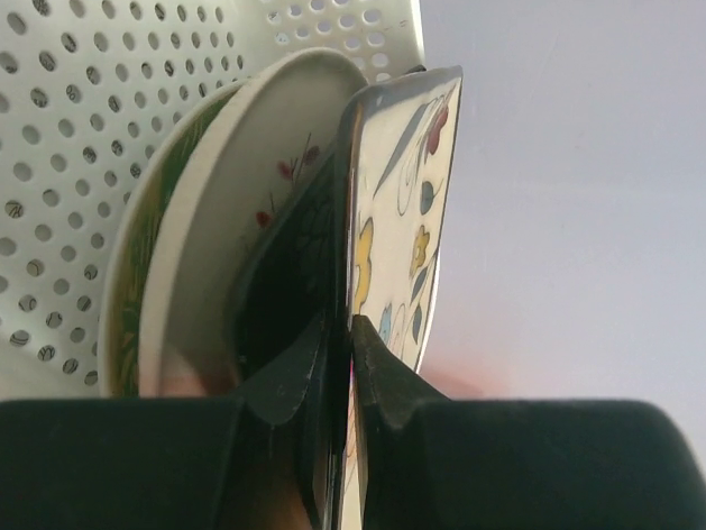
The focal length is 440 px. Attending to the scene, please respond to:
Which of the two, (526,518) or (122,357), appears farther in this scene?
(122,357)

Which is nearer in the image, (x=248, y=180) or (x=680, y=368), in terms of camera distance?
(x=248, y=180)

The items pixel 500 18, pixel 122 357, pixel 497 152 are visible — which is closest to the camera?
pixel 122 357

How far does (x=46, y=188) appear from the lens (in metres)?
0.146

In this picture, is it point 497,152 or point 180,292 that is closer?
point 180,292

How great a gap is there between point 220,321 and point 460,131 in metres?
0.247

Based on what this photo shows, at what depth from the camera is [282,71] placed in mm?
145

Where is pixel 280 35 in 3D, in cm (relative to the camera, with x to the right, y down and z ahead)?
(-3.8, -11.8, 22.6)

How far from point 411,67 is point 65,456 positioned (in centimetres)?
23.5

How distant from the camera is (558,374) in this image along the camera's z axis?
56.9 centimetres

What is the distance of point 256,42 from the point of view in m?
0.227

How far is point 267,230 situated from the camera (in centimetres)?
15.4

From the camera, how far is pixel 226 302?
0.143m

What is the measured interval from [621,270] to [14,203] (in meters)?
0.408

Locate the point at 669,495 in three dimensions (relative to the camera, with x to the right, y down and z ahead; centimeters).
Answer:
(2.2, 1.6, 3.0)

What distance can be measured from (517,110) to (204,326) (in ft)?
0.838

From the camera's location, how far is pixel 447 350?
0.630 meters

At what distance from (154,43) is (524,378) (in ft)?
1.977

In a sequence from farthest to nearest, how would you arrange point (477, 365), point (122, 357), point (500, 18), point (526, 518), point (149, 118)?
point (477, 365) > point (500, 18) > point (149, 118) > point (122, 357) > point (526, 518)

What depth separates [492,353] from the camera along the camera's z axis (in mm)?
589

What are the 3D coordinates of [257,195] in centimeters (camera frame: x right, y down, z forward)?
(-3.2, -2.3, 14.8)

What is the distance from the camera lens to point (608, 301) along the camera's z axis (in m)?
0.408

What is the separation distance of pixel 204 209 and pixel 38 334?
0.083m
